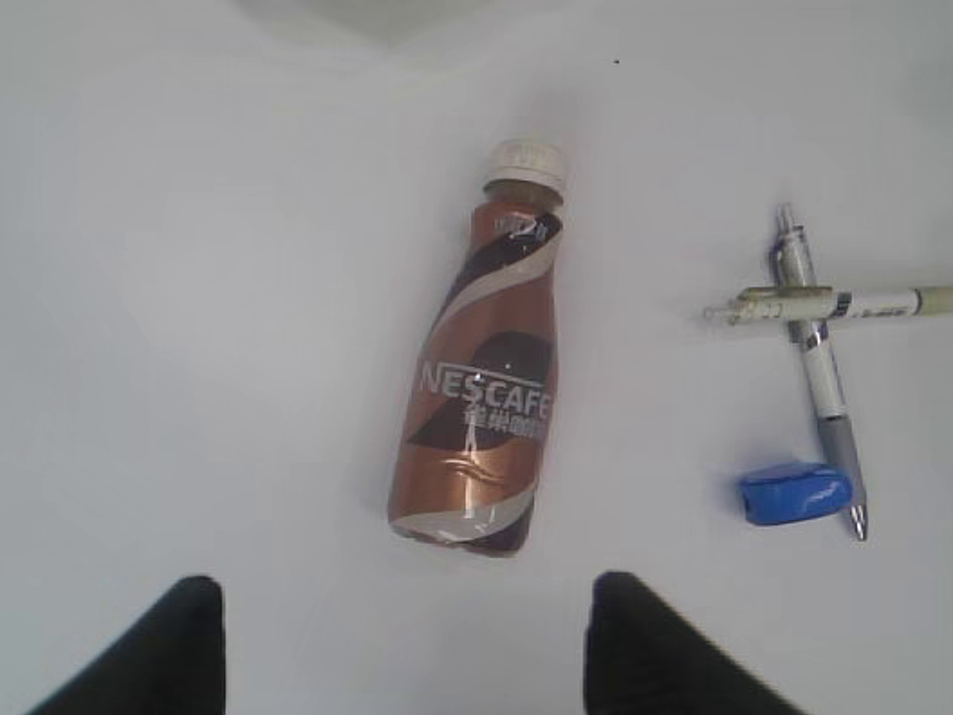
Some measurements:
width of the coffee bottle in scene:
50 millimeters
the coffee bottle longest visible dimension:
163 millimeters
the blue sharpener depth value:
359 millimeters
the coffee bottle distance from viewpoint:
336 millimeters
